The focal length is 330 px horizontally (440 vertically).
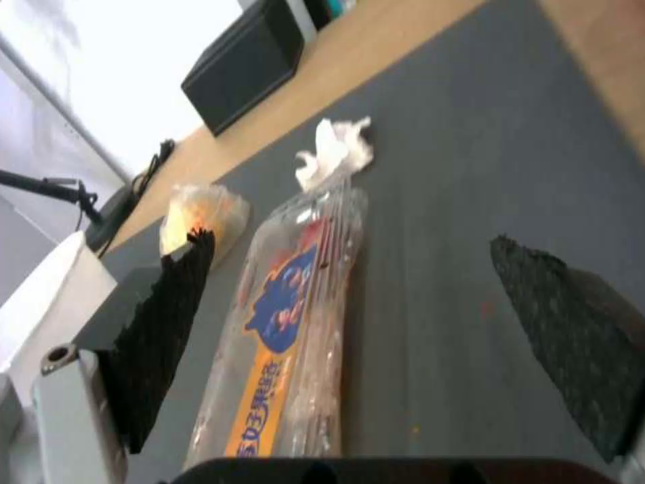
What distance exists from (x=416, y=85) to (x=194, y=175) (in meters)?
0.431

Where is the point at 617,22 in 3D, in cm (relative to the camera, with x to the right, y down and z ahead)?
(21.3, -11.9, 23.6)

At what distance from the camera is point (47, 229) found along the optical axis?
42.50 inches

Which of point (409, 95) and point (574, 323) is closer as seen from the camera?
point (574, 323)

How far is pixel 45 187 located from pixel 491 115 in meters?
0.865

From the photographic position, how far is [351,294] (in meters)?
0.242

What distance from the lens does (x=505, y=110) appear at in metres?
0.250

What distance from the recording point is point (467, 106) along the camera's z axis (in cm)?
27.6

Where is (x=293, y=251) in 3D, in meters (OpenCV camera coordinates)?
(-0.023, 0.005, 0.261)

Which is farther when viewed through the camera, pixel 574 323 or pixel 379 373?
pixel 379 373

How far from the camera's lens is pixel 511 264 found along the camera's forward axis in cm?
10.9

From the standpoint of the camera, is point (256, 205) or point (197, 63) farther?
point (197, 63)

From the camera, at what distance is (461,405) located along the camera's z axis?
6.51 inches

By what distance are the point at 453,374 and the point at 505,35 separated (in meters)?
0.249

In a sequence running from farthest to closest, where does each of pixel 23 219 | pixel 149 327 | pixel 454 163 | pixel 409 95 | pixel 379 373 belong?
pixel 23 219, pixel 409 95, pixel 454 163, pixel 379 373, pixel 149 327

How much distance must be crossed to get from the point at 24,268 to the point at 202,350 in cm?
106.0

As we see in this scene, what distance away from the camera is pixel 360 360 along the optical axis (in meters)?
0.210

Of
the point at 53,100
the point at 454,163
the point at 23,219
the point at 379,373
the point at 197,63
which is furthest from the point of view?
the point at 23,219

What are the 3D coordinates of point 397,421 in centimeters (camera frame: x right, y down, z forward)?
(4.1, 7.3, 17.9)

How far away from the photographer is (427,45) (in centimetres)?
36.2

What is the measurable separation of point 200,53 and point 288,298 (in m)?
0.628

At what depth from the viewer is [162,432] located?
28.0cm

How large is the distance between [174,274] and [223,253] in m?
0.278
